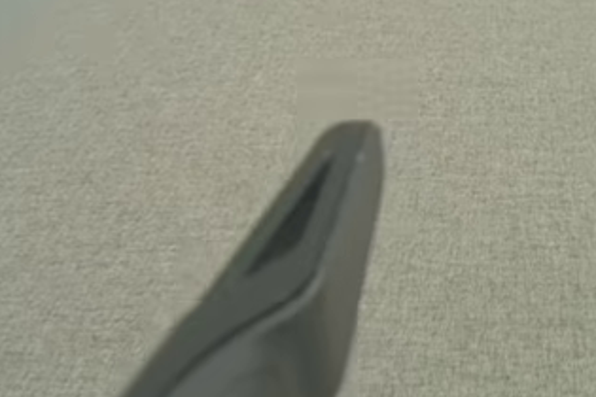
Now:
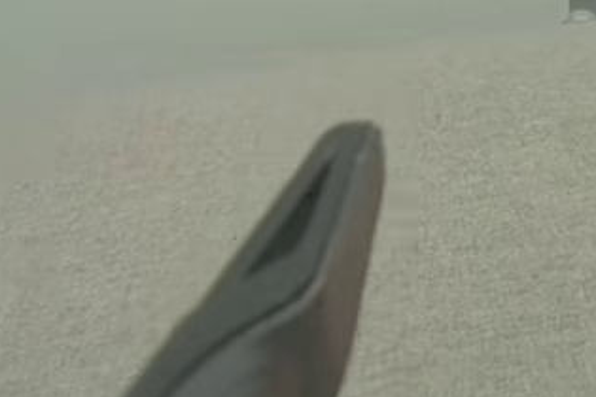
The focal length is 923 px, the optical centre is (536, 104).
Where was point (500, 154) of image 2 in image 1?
out of view
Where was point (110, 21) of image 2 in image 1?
out of view
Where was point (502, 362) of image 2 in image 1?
out of view
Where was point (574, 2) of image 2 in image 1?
out of view
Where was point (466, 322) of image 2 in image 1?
out of view
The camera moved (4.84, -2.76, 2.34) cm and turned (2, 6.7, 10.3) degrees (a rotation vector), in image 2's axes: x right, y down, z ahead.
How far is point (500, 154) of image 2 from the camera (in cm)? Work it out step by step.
In image 1: out of view, so can't triangulate
Depth ≈ 37.7 cm
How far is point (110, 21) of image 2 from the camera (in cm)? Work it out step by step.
In image 1: out of view, so can't triangulate
Depth ≈ 74.6 cm
